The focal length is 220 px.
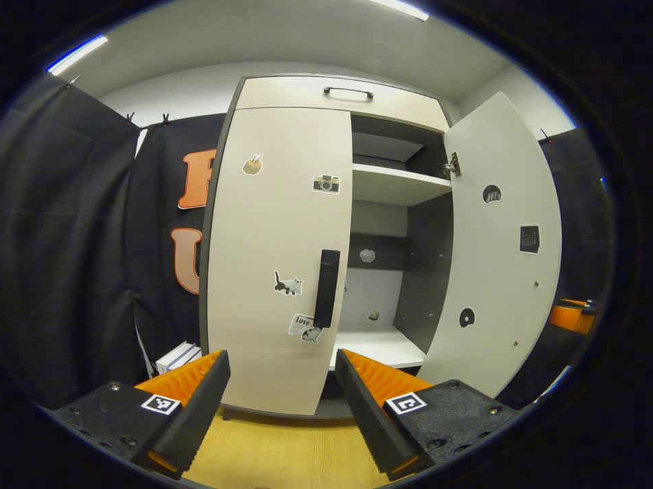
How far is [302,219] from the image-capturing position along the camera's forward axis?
387 mm

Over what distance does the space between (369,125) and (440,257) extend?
0.398 meters

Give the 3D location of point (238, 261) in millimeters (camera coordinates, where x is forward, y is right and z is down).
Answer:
(376, -161, 35)

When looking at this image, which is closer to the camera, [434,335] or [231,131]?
[231,131]

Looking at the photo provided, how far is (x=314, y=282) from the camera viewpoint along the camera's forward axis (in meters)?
0.387

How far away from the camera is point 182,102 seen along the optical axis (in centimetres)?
79.2

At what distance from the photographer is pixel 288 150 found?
0.388m

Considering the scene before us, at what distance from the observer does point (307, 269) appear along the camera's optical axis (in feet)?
1.268

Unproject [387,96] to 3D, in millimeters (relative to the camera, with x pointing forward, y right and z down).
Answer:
(414, 179, -418)

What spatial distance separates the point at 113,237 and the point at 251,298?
2.681 ft

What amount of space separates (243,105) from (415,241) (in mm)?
628

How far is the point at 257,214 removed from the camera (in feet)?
1.247

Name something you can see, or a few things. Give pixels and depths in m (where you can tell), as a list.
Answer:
- black vertical handle (326, 288): 0.358 m
- shoe cabinet (299, 95): 0.396 m
- floor (286, 455)

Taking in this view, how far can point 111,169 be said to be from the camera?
0.552 metres

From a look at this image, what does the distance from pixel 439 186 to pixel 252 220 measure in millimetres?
411

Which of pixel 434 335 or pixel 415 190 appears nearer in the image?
pixel 434 335

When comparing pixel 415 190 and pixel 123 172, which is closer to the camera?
pixel 415 190

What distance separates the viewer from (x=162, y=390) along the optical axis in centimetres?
6.1
